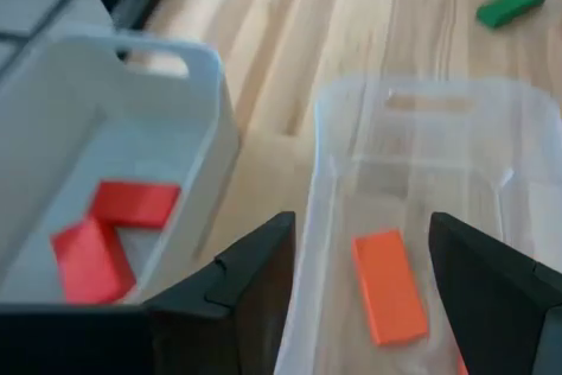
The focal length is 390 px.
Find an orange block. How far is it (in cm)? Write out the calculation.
Position in the image: (388, 286)
Edges: (376, 233), (403, 344)
Apparent size = √((403 − 376)² + (344 − 233)²) = 114 px
Actual size ≈ 6.1 cm
Depth = focal length × actual size / apparent size = 390 × 6.1 / 114 = 20.9 cm
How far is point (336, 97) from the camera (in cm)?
32.9
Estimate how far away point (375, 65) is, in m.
0.347
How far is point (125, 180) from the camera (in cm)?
29.2
